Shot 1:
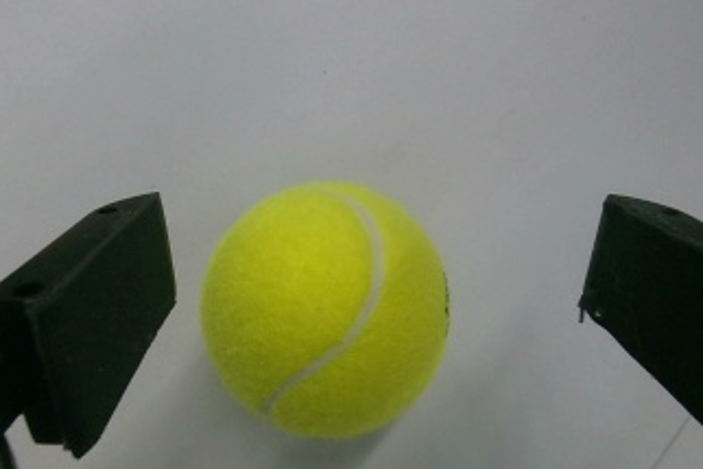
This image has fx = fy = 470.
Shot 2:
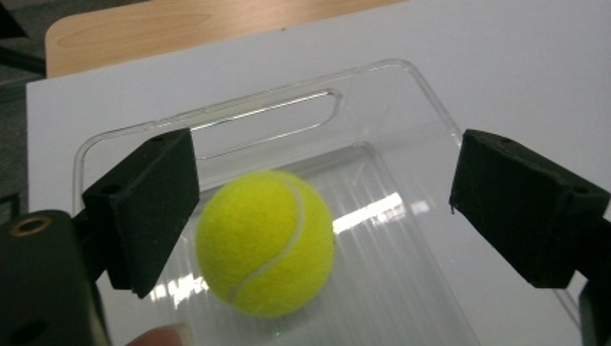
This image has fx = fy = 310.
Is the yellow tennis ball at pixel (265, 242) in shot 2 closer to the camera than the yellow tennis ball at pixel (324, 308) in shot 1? no
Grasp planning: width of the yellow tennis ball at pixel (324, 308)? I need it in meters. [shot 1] 0.06
